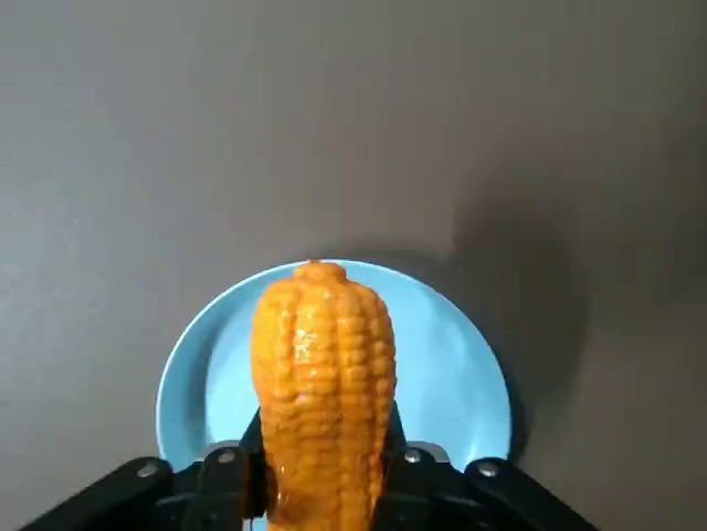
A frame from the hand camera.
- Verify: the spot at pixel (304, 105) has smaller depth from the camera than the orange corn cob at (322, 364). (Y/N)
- N
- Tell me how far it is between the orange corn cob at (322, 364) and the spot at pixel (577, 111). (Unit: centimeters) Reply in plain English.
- About 17.8cm, straight-line.
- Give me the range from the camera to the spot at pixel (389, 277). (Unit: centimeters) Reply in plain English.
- Somewhere near 21.1cm.
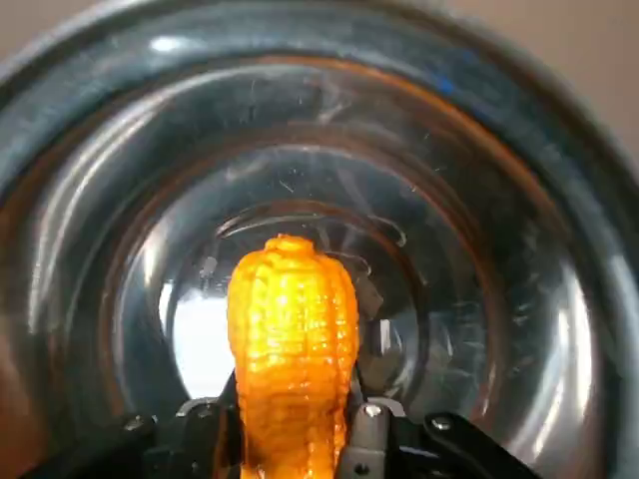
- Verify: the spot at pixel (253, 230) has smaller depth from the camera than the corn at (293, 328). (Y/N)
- N
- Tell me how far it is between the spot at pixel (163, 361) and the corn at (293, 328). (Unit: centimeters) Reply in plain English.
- About 11.2cm, straight-line.
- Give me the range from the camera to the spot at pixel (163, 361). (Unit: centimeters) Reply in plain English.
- Somewhere near 19.4cm.
